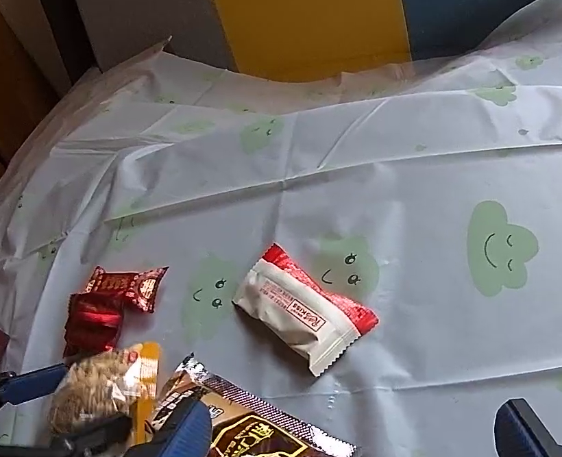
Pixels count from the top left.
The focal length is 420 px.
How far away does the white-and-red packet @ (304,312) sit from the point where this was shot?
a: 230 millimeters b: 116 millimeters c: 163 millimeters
a
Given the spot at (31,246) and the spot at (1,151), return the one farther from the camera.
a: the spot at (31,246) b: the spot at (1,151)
b
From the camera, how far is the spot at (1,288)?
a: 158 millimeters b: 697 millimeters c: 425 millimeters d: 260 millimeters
c
